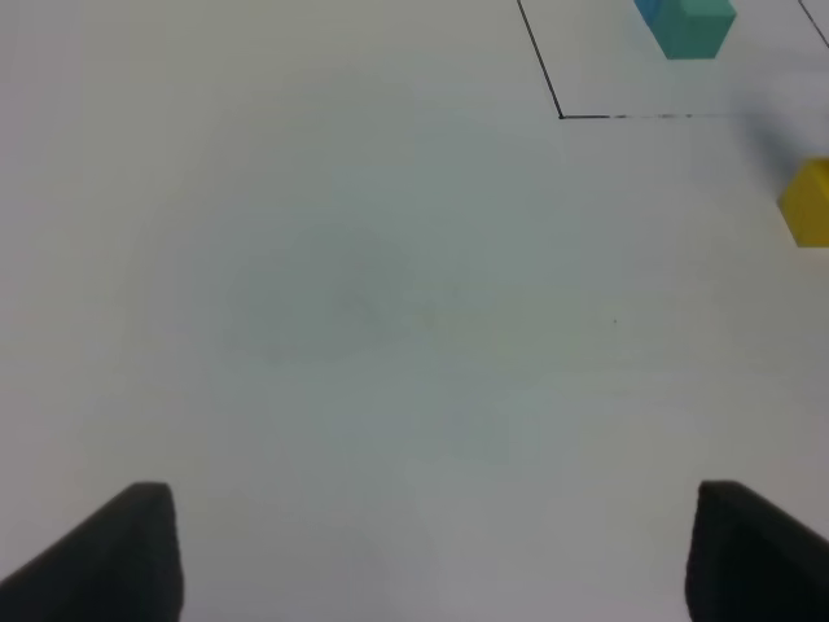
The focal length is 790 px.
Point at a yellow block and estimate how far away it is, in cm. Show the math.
Position in the image: (805, 201)
Opposite edges: (803, 162), (803, 246)
Apparent span = 246 - 162 = 84 px
Real span ≈ 5.2 cm
Distance from the camera = focal length * real span / apparent span = 790 * 5.2 / 84 = 48.9 cm
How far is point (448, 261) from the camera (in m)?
0.443
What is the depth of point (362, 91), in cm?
52.9
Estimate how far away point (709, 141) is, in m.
0.522
